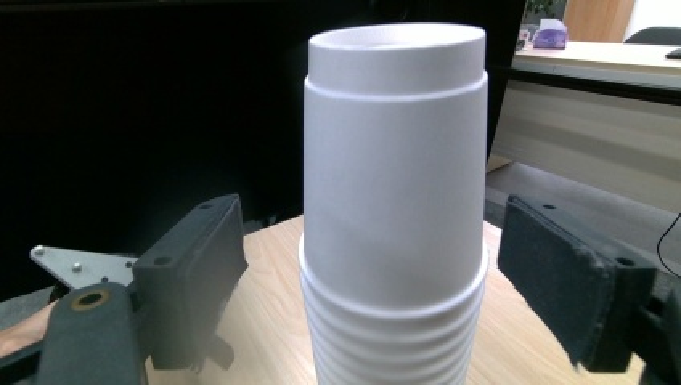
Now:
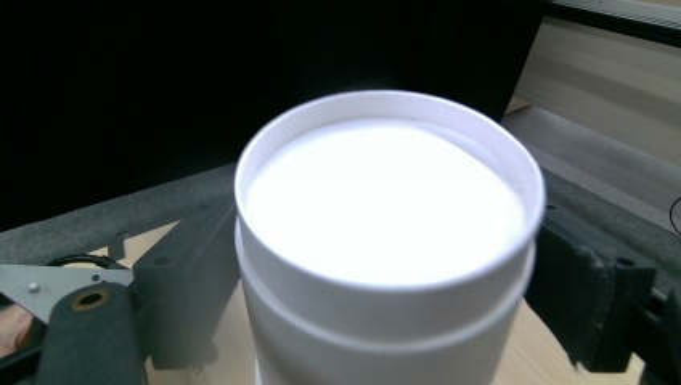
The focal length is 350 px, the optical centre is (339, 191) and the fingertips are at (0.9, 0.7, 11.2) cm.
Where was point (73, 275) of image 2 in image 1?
[109, 260]
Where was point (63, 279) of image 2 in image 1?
[101, 263]
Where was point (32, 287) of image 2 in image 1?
[76, 266]
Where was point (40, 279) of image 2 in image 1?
[82, 262]
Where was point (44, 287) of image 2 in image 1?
[85, 268]
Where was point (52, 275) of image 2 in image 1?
[92, 259]
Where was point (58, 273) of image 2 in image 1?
[97, 258]
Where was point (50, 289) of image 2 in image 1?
[90, 270]
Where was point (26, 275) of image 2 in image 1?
[70, 257]
